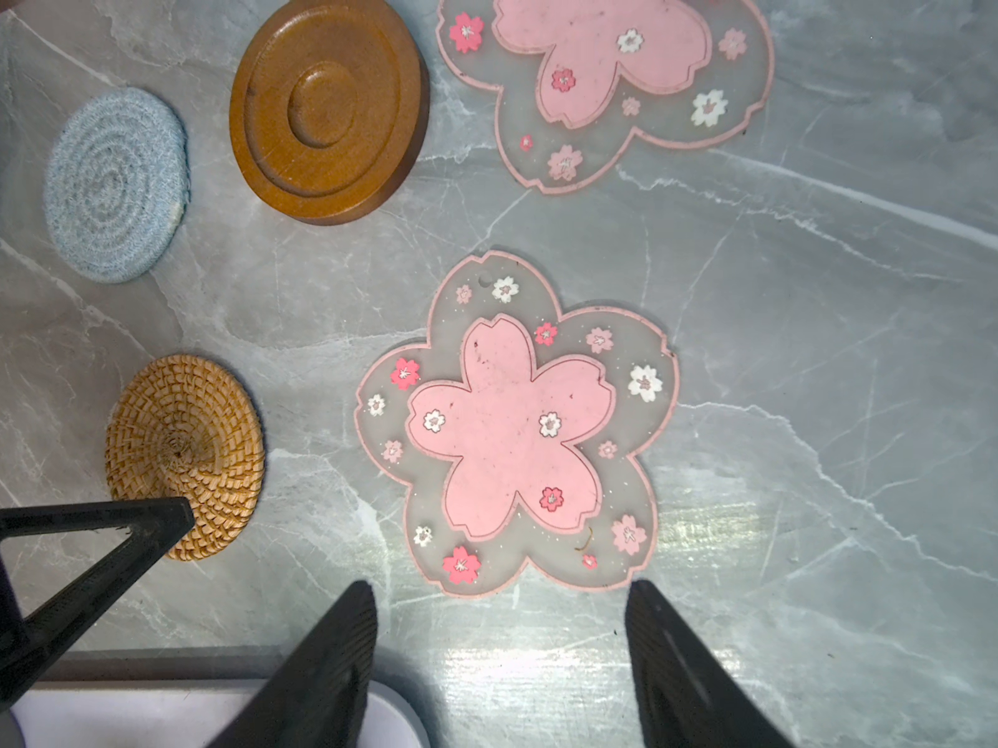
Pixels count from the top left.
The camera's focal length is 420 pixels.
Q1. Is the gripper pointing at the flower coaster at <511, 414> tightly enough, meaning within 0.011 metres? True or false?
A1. false

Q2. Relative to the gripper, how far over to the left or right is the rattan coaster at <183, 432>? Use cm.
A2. Looks like 18.2 centimetres left.

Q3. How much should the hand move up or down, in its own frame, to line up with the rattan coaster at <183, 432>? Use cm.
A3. You'd move 5.0 centimetres down.

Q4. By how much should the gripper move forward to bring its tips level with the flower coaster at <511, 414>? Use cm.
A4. About 10.8 centimetres, forward only.

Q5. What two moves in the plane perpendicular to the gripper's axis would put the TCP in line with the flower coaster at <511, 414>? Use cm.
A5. Move 0.3 centimetres right and 2.1 centimetres down.

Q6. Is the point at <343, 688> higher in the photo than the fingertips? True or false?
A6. False.

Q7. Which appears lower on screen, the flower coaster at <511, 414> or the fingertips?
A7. The fingertips are lower in the image.

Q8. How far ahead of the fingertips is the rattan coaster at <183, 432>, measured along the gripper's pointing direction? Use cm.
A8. About 13.3 centimetres along the axis.

